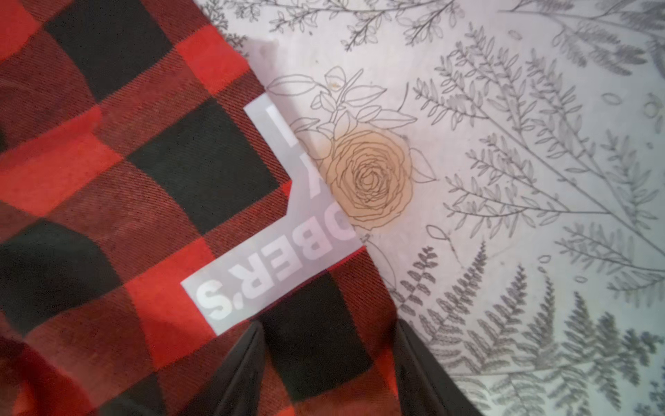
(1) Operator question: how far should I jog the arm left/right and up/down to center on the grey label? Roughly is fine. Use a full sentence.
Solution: In the wrist camera view, aligning the jaws with the grey label takes a move of 1 cm left and 3 cm up.
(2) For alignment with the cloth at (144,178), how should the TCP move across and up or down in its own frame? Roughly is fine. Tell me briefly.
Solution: Shift 7 cm left and 5 cm up.
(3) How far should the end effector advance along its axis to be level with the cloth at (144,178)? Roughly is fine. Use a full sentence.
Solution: In the pointing direction, the distance still to close between the jaws and the cloth at (144,178) is 3 cm.
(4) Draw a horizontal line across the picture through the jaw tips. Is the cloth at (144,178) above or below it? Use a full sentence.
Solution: In the picture, the cloth at (144,178) is above the jaw tips.
